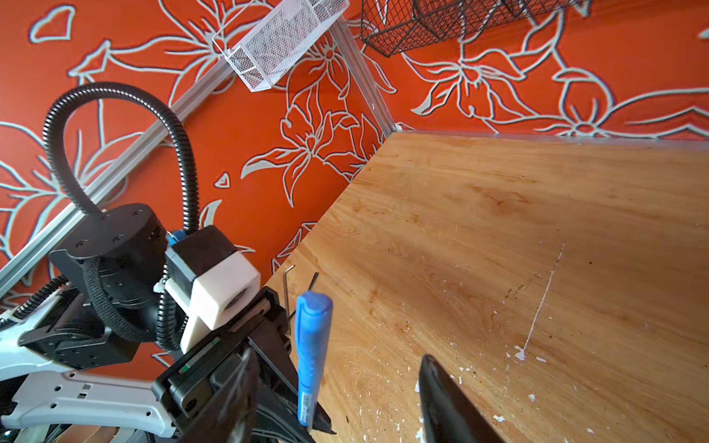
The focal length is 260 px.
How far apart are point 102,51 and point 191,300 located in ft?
1.996

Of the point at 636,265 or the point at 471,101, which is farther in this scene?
the point at 471,101

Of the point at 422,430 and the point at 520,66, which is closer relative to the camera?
the point at 422,430

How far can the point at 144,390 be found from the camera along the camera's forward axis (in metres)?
0.383

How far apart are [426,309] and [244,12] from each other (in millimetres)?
707

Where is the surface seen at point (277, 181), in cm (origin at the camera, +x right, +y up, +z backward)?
(-22.1, 10.5, -73.3)

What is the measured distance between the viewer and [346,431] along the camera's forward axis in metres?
0.405

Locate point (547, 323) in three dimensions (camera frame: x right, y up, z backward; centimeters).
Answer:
(25.0, -12.4, -36.1)

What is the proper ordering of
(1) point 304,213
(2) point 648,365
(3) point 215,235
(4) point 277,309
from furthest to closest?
1. (1) point 304,213
2. (2) point 648,365
3. (4) point 277,309
4. (3) point 215,235

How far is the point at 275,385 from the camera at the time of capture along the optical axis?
0.199 meters

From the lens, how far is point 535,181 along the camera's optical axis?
0.494m

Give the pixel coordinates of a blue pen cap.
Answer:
[314,324]

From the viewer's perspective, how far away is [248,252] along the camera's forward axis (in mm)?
736

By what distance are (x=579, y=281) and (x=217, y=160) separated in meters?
0.720

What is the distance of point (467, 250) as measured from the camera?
48.2 cm

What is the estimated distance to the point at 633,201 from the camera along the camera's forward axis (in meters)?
0.396

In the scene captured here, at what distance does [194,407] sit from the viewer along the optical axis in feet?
0.548

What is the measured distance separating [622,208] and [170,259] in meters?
0.546
